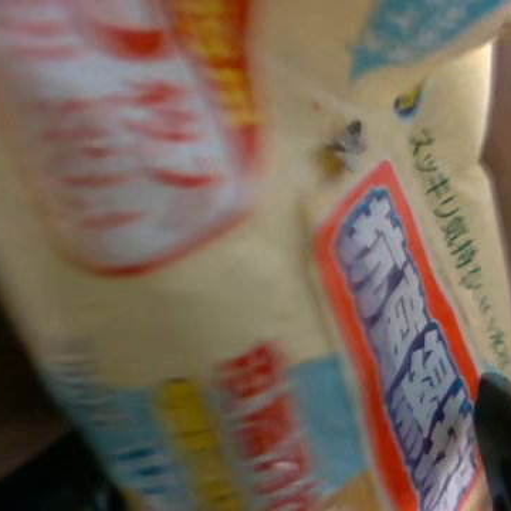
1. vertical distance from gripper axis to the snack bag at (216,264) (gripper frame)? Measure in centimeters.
Should be 4.5 centimetres up.
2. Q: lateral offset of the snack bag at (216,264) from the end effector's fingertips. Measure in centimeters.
Roughly 1.0 centimetres to the left for the snack bag at (216,264).
